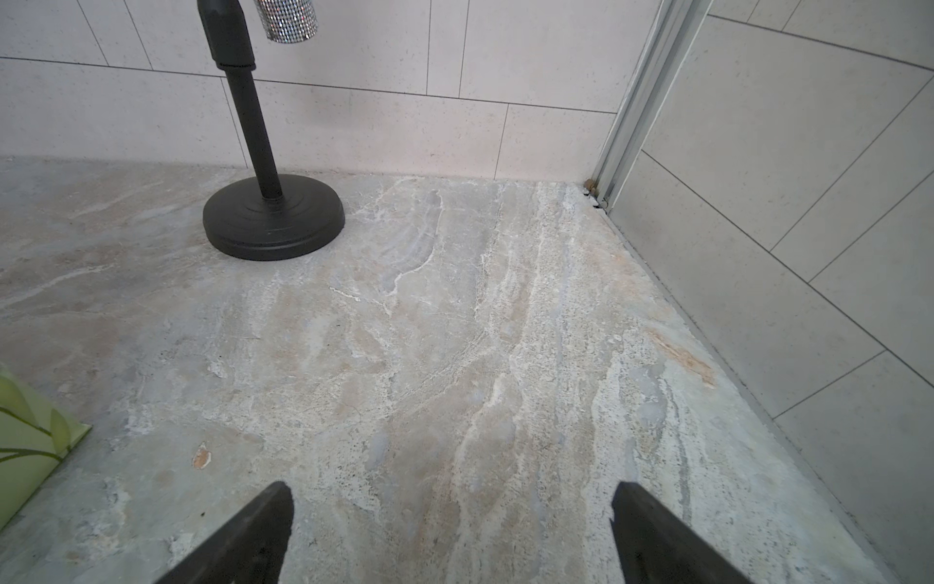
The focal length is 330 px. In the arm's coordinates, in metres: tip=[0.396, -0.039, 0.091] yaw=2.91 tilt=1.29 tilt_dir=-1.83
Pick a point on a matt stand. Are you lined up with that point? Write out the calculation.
Matt stand: pixel (273, 223)
Spot straight below the gripper: (437, 564)
Gap right in the image ≈ -0.150 m
Gap up in the image ≈ 0.214 m
Image right, in the arm's axes = (cos(yaw), sin(yaw)) = (cos(2.91), sin(2.91)) = (-0.973, 0.230)
Image up, in the arm's axes = (-sin(yaw), cos(yaw)) = (-0.230, -0.973)
Move = gap right * image right + gap up * image up = -0.150 * (-0.973, 0.230) + 0.214 * (-0.230, -0.973) = (0.097, -0.243) m
New position = tip + move = (0.396, -0.039) + (0.097, -0.243) = (0.493, -0.282) m
Length of the move = sqrt(0.097^2 + (-0.243)^2) = 0.262 m
Lined up (within 0.02 m)? 0.262 >= 0.02, so no
